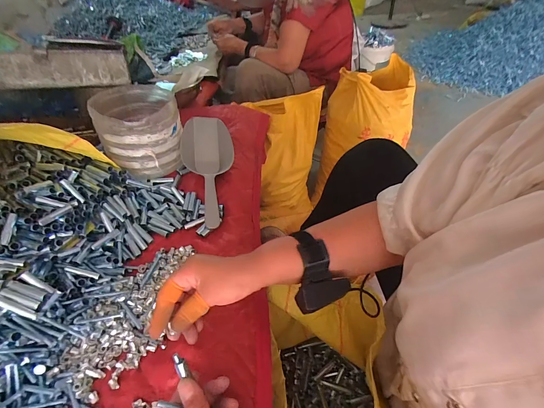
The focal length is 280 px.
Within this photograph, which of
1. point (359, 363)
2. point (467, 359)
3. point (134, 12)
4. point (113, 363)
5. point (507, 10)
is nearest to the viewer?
point (467, 359)

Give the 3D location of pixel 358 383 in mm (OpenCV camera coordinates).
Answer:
(153, 318, 496)

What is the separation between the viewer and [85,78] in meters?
0.607

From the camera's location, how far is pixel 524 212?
0.636ft

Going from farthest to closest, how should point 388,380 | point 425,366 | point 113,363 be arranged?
point 388,380, point 113,363, point 425,366

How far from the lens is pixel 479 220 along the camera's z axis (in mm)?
226

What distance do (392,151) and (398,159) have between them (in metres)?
0.021

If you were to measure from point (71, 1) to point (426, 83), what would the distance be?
209.9 cm

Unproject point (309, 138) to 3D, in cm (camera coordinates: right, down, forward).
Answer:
(12.7, -22.1, 94.4)

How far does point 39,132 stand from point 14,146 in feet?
0.370

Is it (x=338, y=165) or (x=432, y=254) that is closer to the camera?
(x=432, y=254)

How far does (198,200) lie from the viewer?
549 mm

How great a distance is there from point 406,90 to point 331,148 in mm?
287

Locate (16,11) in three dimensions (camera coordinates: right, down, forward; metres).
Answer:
(-0.905, -0.684, 1.003)

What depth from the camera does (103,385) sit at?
352mm

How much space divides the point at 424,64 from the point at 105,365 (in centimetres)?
262.0

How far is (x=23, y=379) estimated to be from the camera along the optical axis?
0.332 m

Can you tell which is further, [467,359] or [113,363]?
[113,363]

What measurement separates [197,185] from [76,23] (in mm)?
1032

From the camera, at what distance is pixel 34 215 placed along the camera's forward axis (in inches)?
16.47

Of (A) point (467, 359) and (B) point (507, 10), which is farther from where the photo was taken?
(B) point (507, 10)

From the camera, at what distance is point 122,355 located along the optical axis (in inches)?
14.55

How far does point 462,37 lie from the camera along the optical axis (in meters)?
2.048
